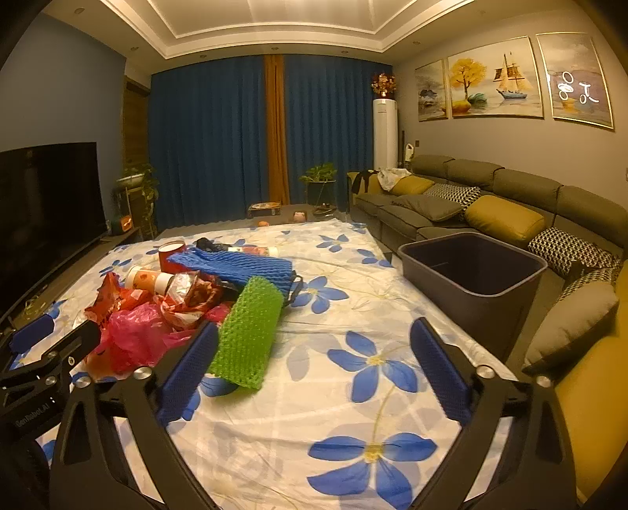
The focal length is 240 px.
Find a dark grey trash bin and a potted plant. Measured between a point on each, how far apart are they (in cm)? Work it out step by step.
Dark grey trash bin: pixel (478, 278), depth ≈ 45.5 cm
Potted plant: pixel (319, 179), depth ≈ 153.7 cm
Gap in the image plane ≈ 64.5 cm
Depth gap = 153.7 − 45.5 = 108.2 cm
Total distance = √(gap in the image plane² + depth gap²) = √(64.5² + 108.2²) = 126.0 cm
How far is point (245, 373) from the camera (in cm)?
21.2
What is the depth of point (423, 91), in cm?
238.2
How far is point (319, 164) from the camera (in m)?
3.29
